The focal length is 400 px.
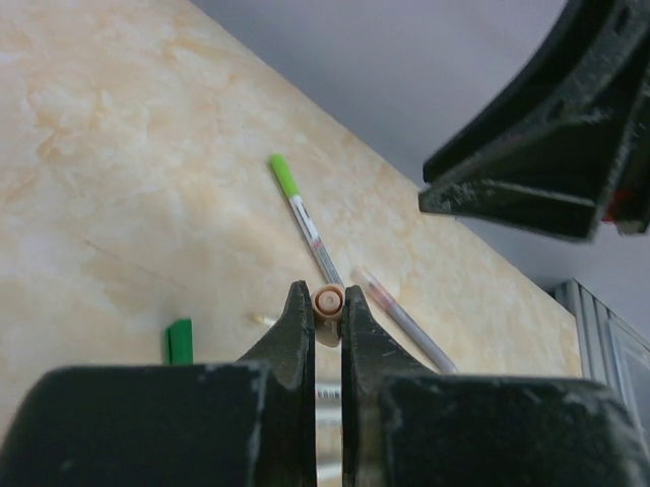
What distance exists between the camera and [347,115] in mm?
476

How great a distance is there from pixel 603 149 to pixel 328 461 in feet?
0.73

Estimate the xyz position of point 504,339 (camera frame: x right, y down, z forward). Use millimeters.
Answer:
(178, 97, 404)

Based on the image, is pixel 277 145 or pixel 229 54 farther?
pixel 229 54

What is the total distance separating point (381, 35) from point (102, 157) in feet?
1.00

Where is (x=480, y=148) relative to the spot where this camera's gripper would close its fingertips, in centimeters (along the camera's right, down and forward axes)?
(7.6, -6.8, 5.3)

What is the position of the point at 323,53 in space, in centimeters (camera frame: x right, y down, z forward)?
(-0.8, -21.7, 44.9)

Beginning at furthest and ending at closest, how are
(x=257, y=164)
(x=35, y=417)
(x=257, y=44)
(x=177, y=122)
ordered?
(x=257, y=44) → (x=257, y=164) → (x=177, y=122) → (x=35, y=417)

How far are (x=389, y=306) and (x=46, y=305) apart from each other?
0.23 meters

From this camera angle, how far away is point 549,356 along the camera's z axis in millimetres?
434

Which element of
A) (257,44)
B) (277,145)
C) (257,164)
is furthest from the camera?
(257,44)

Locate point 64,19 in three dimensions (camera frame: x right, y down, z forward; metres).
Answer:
(-0.205, -0.174, 0.303)

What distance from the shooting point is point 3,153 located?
231 mm

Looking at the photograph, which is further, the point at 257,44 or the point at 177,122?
the point at 257,44

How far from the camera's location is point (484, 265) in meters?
0.45

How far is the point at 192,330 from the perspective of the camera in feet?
0.79

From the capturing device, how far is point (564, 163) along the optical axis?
16.6 cm

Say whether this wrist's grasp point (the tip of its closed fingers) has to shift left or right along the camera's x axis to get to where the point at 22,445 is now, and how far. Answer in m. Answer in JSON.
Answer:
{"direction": "left", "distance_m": 0.025}

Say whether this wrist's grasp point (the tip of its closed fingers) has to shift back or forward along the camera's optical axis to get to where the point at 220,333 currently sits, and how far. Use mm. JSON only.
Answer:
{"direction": "forward", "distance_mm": 100}

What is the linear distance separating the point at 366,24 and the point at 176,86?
212mm

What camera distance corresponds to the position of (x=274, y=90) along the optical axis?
403mm

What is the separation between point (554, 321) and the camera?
1.557 feet

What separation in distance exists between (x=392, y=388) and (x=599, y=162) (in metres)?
0.17

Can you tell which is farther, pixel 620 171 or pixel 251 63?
pixel 251 63

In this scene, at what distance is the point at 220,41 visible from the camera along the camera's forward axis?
39.5cm

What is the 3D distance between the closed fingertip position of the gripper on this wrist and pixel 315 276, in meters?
0.16

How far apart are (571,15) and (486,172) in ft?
0.23
